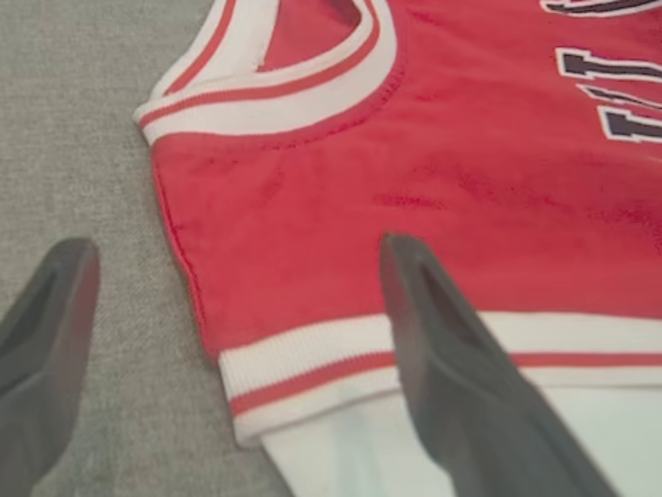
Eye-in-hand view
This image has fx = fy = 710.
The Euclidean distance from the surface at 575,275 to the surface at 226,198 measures 8.3 cm.
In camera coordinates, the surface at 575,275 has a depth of 17.4 cm.
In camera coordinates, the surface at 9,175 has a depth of 16.2 cm.
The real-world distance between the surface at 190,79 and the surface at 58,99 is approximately 3.7 cm.
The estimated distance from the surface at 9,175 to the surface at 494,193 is 11.9 cm.
